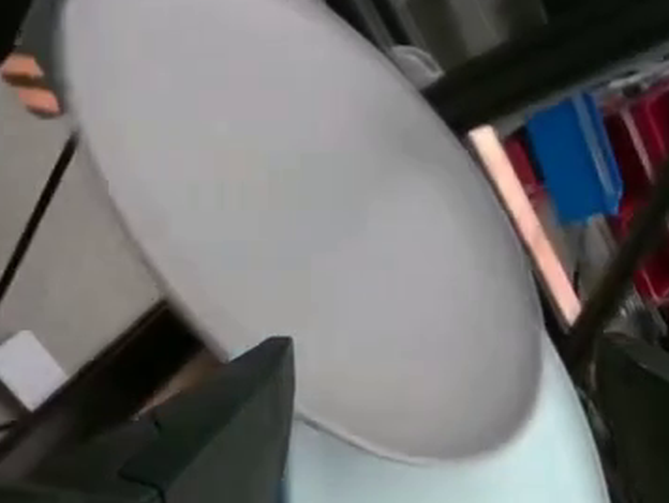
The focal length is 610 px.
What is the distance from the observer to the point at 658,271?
322.6cm

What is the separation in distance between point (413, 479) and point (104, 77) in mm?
223

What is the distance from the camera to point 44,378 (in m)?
0.17

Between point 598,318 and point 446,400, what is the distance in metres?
0.21

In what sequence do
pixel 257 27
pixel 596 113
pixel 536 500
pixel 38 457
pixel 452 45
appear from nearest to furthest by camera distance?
1. pixel 38 457
2. pixel 257 27
3. pixel 536 500
4. pixel 596 113
5. pixel 452 45

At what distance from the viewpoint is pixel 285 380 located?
9.8 centimetres

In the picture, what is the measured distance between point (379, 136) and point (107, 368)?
200mm

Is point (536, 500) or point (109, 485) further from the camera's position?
point (536, 500)

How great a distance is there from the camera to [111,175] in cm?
16.8

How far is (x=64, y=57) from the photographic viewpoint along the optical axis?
0.565 ft

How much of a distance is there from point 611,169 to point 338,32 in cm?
231.4

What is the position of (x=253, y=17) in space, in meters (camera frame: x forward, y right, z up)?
(0.279, -0.036, 0.106)

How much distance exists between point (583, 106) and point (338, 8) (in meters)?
2.10

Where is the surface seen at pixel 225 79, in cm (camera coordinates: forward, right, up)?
(25.0, -4.3, 6.9)

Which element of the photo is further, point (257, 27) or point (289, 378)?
point (257, 27)

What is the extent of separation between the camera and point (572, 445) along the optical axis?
389mm

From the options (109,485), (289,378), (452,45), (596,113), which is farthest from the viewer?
(452,45)

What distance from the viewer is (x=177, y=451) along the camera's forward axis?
0.213 feet

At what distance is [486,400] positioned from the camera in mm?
256

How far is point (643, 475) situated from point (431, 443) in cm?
13.7

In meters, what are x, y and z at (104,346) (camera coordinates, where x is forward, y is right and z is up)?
(0.191, -0.070, -0.029)

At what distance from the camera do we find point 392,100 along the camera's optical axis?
1.152 feet
